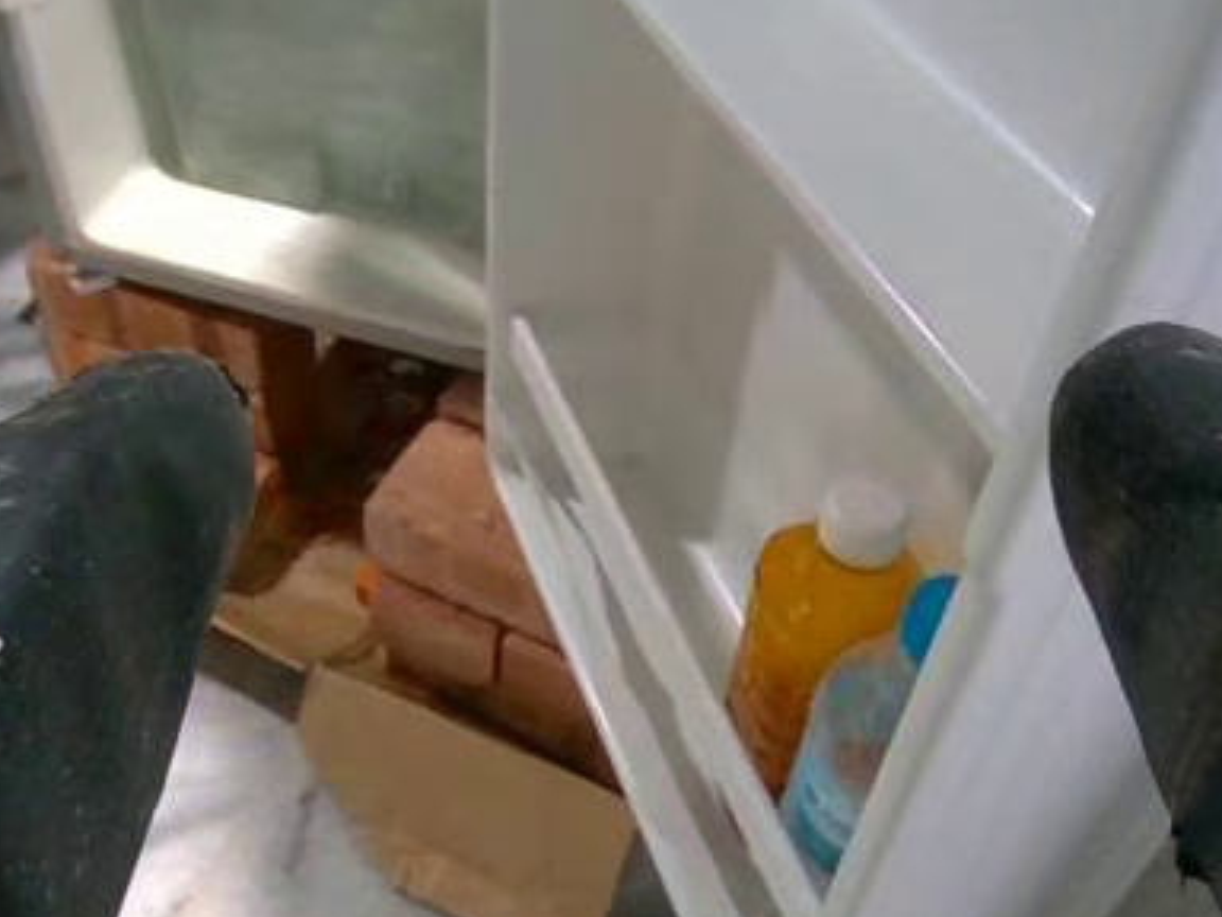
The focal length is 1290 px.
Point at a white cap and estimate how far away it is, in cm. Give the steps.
Position in the image: (860, 523)
Endpoints: (819, 522), (905, 522)
Size in the image = 905 - 819 = 86 px
Actual size: about 3.1 cm
Distance = focal length * actual size / size in the image = 1290 * 3.1 / 86 = 46.5 cm
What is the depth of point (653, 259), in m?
0.612
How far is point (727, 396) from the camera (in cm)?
59.3
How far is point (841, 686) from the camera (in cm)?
44.2
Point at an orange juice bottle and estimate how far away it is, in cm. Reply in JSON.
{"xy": [832, 581], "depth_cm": 46.8}
